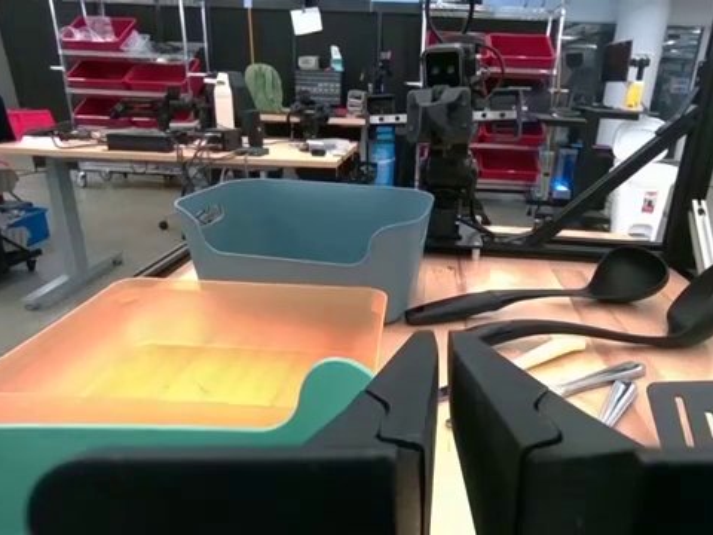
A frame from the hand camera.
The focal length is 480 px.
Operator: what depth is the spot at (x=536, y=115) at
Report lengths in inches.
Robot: 146.4 in
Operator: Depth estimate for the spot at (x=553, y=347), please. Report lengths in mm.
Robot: 481 mm
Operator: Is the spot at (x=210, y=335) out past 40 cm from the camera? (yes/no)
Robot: Yes
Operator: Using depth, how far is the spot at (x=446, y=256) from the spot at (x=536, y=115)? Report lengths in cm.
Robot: 345.8 cm
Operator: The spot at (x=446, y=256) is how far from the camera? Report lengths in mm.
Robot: 744 mm
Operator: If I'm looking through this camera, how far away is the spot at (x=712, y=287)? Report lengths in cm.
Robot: 48.4 cm
